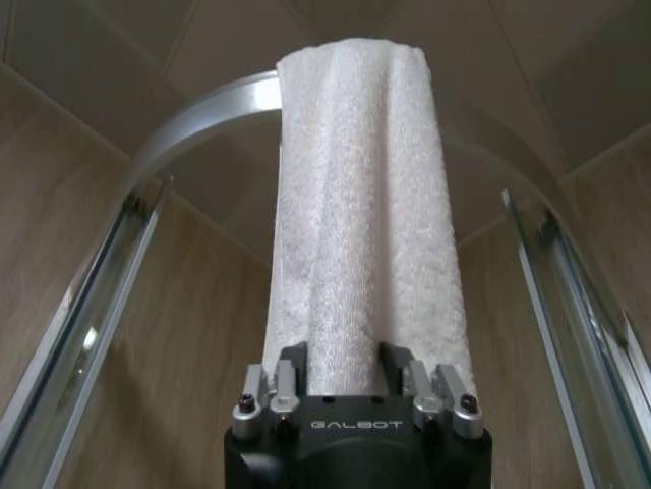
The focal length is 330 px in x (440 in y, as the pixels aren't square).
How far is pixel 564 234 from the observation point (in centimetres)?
48.9

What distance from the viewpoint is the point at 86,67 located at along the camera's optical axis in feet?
2.513

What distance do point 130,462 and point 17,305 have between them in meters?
0.340

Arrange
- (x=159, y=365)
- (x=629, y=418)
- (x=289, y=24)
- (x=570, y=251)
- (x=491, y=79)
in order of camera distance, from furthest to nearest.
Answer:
1. (x=159, y=365)
2. (x=491, y=79)
3. (x=289, y=24)
4. (x=570, y=251)
5. (x=629, y=418)

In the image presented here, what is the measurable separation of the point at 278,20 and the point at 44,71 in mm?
565

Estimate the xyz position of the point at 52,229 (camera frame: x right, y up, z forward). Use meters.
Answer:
(-0.627, 0.031, 0.757)

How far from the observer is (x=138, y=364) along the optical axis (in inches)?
32.47

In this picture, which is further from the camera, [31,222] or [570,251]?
[31,222]

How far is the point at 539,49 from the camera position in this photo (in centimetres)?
71.8

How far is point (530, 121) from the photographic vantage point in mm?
820

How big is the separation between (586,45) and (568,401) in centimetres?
64.5

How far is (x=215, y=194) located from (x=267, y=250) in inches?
9.05

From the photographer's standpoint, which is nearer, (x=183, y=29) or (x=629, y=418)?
(x=629, y=418)

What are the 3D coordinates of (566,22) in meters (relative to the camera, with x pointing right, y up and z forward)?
(0.494, 0.349, 0.686)

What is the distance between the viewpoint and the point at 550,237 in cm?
48.6

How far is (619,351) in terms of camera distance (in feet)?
2.149

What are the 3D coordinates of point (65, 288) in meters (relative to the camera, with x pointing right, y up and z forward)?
(-0.586, -0.068, 0.742)

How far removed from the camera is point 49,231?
0.752 m

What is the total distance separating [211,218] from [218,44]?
44.7 centimetres

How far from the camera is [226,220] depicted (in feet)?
3.481

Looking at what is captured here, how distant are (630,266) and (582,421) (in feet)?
1.920

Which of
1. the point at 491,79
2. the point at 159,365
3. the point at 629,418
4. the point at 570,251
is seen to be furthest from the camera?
the point at 159,365
